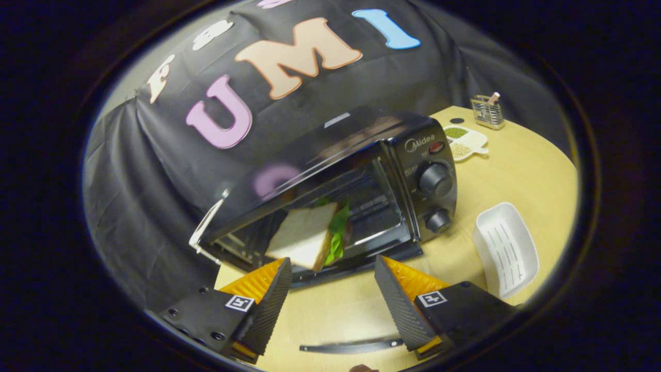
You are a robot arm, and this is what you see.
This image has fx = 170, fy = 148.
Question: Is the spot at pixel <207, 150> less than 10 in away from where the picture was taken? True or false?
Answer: false

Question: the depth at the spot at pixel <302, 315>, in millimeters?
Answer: 213 mm

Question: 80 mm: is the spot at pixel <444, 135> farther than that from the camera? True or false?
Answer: true

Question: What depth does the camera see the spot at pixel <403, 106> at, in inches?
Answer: 20.4 in

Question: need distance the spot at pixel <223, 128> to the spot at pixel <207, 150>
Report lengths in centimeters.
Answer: 15.6 cm

